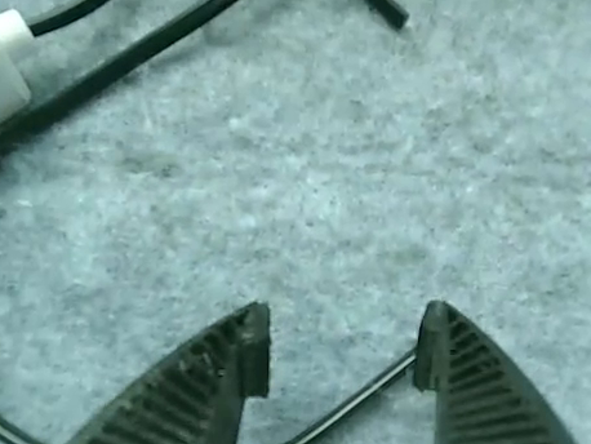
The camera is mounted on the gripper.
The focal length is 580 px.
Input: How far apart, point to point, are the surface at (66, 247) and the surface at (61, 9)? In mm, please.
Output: 58 mm.
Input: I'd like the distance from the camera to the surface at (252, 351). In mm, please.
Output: 105 mm.
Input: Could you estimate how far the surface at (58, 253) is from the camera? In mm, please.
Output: 140 mm.
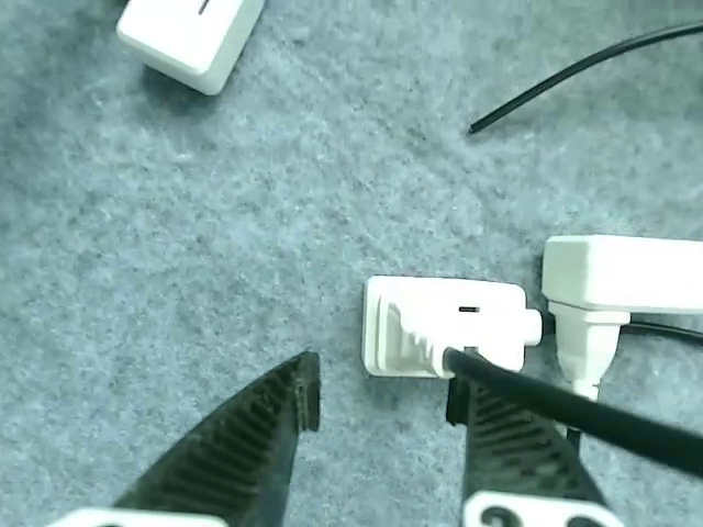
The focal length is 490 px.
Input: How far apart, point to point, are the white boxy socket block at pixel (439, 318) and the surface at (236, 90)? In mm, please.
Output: 100 mm.
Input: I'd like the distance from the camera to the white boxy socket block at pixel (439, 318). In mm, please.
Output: 142 mm.
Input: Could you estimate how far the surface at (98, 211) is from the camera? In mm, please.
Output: 165 mm.
